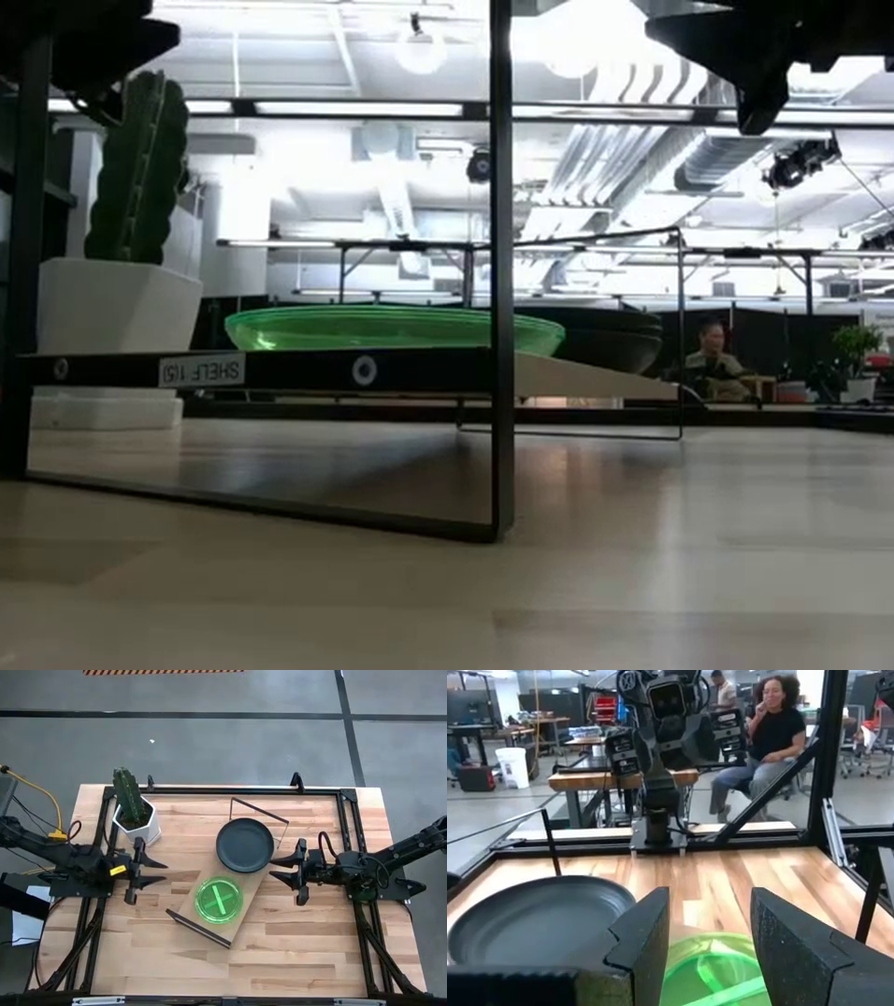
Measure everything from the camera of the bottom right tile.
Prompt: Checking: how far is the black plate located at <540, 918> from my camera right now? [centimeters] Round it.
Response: 45

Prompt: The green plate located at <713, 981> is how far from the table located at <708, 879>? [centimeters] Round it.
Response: 33

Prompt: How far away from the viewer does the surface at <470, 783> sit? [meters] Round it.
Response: 4.98

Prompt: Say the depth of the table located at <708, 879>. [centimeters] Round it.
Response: 65

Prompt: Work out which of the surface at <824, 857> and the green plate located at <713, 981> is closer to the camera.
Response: green plate located at <713, 981>

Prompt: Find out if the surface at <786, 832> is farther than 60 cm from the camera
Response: yes

